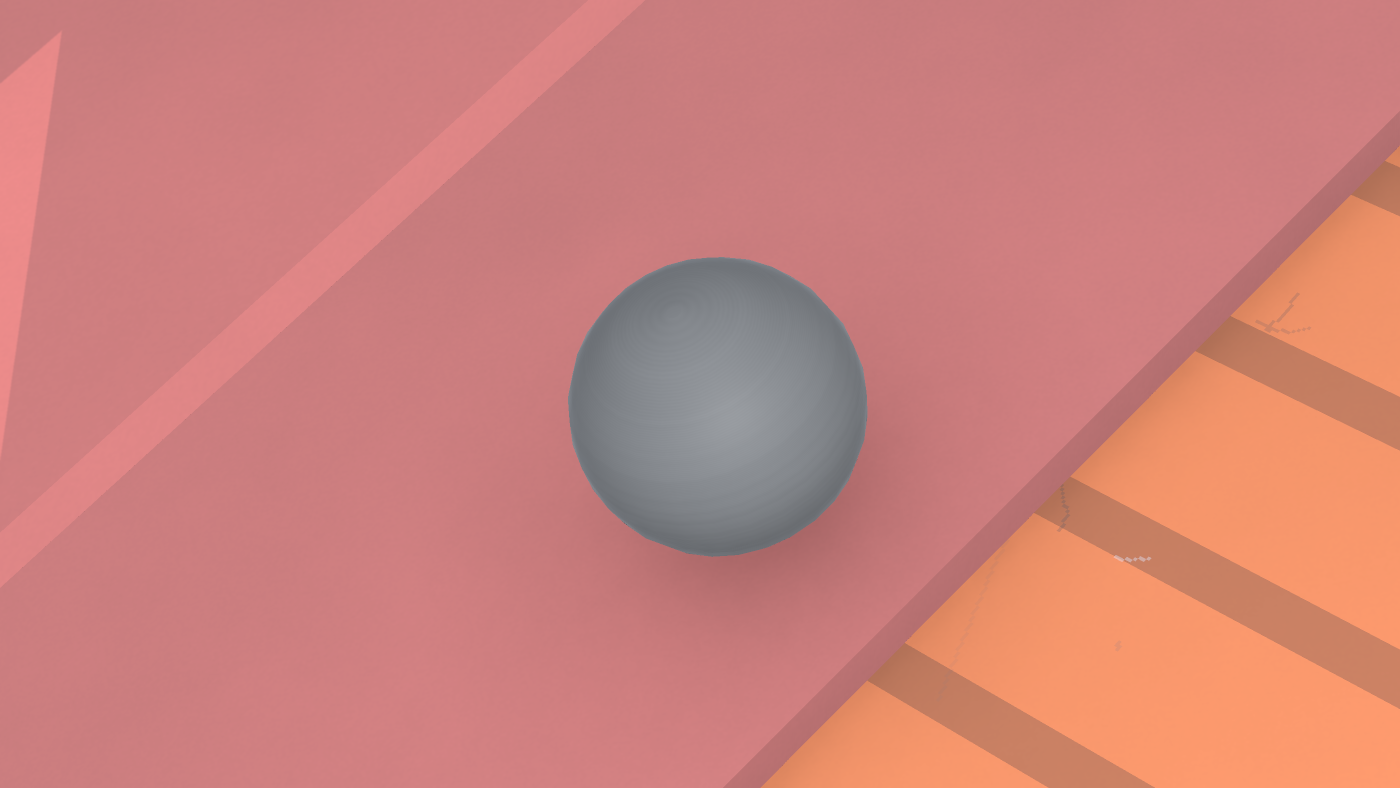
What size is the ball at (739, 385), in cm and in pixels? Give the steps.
True span ≈ 4.3 cm
Endpoints: (608, 508), (826, 305)
Apparent span = sqrt((826 - 608)^2 + (508 - 305)^2) = 298 px
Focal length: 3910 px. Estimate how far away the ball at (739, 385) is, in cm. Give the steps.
Depth = focal length * true span / apparent span = 3910 * 4.3 / 298 = 56.4 cm
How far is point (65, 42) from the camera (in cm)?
49.3
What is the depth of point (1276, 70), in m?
0.613
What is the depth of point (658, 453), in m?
0.554
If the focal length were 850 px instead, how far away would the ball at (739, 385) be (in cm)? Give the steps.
Depth = focal length * true span / apparent span = 850 * 4.3 / 298 = 12.3 cm
